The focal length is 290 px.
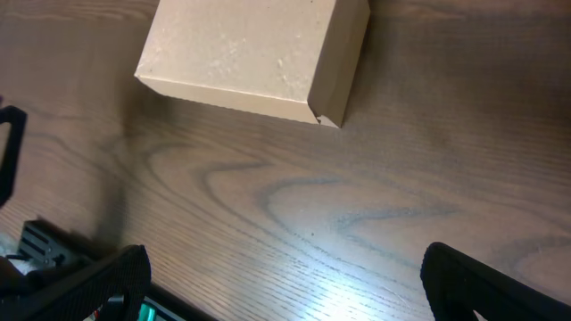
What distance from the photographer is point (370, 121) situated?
29.9 cm

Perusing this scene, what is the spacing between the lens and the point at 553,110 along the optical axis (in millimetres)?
238

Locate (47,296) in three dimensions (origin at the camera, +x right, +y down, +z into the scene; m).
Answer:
(-0.050, 0.029, 0.061)

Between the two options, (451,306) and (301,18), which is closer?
(451,306)

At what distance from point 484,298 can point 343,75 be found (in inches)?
9.41

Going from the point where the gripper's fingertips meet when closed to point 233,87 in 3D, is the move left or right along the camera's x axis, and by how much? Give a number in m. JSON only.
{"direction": "left", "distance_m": 0.041}

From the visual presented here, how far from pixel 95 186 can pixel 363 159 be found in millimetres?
430

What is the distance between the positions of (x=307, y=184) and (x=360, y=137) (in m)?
0.076

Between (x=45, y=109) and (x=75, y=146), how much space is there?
135mm

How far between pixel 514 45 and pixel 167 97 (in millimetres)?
413

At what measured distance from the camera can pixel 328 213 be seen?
306 mm

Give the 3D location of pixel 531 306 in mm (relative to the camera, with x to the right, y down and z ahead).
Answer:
(51, 30, 59)

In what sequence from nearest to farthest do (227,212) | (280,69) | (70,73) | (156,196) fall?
(280,69) < (227,212) < (156,196) < (70,73)

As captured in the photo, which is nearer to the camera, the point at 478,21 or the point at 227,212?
the point at 478,21

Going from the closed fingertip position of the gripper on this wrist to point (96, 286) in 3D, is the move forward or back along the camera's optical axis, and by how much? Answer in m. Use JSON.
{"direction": "back", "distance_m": 0.024}

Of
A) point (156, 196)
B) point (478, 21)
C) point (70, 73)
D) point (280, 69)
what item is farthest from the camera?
point (70, 73)

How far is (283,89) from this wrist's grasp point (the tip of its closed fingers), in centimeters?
15.5

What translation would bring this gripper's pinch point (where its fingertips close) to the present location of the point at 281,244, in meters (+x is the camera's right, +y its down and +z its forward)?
(-0.001, 0.061, 0.229)

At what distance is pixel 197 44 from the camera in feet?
0.876

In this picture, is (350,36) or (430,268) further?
(350,36)

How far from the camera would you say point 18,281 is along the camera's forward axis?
35.5 cm

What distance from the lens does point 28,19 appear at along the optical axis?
2.063ft

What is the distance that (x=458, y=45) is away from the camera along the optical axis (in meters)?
0.273

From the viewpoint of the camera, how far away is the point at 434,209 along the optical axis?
266 millimetres

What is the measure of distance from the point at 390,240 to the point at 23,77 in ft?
2.553

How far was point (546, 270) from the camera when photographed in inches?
8.97

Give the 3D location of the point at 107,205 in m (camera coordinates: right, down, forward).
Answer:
(-0.277, 0.073, 0.453)
